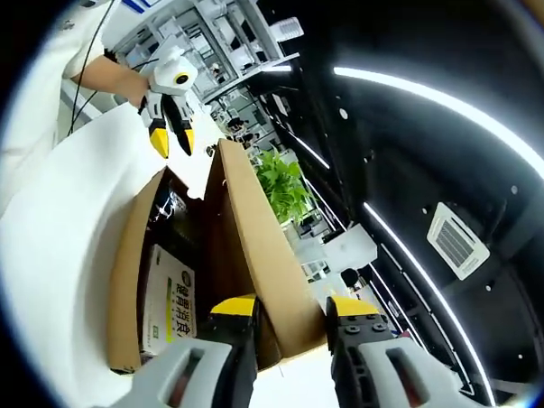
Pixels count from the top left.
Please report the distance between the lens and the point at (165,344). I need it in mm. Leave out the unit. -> 104
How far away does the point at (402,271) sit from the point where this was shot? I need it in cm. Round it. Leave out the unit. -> 387
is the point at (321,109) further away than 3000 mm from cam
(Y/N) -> Y
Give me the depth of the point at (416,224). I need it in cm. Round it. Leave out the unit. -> 250
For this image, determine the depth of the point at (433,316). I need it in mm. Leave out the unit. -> 2738
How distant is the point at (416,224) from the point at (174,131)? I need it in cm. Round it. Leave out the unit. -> 343
